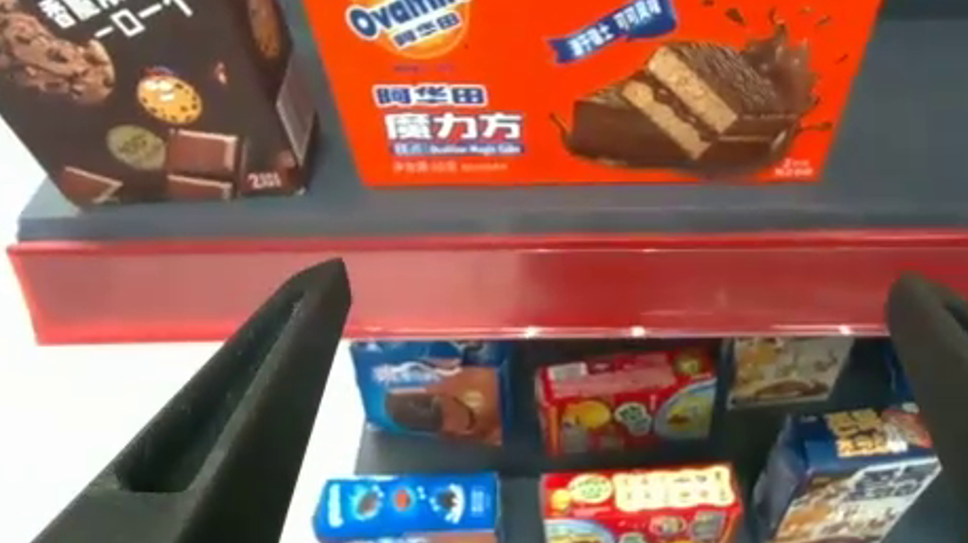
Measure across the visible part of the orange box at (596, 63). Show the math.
Actual size ≈ 17.0 cm
Edges: (326, 63), (859, 63)
Size in the image = 859 − 326 = 533 px
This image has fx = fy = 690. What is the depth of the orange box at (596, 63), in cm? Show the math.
Distance from the camera = focal length × actual size / size in the image = 690 × 17.0 / 533 = 22.0 cm
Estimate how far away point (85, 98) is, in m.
0.22
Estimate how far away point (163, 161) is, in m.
0.24
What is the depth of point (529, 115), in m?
0.23
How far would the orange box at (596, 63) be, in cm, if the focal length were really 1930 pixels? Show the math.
Distance from the camera = focal length × actual size / size in the image = 1930 × 17.0 / 533 = 61.6 cm
